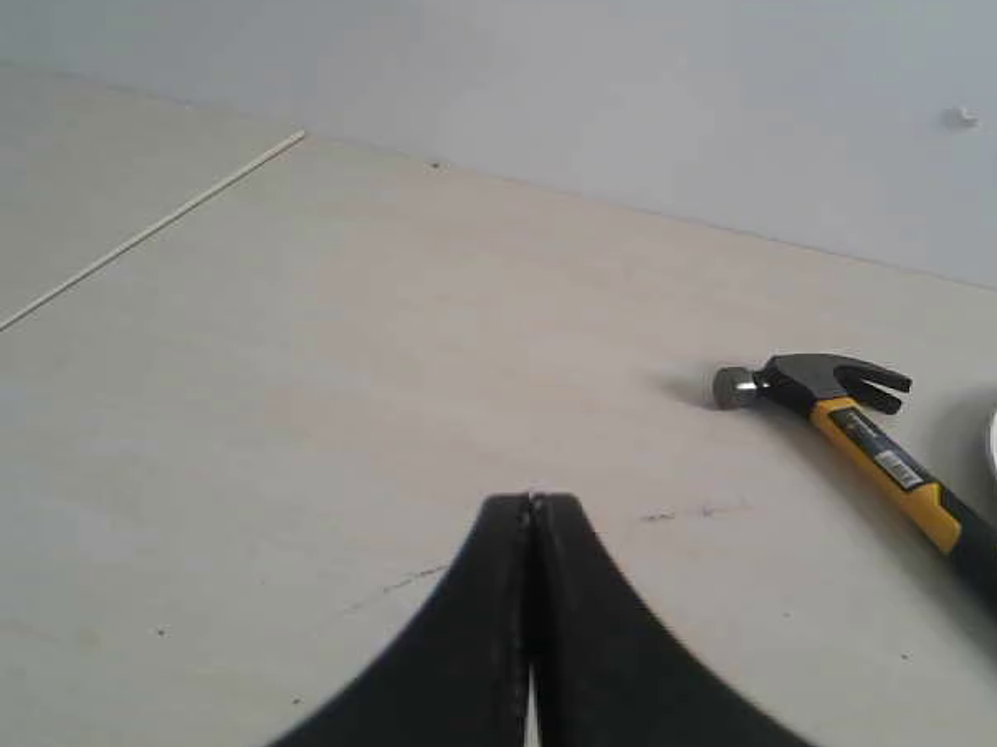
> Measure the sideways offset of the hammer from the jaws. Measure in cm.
right: 16.2 cm
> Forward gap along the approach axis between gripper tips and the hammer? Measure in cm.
approx. 31.6 cm
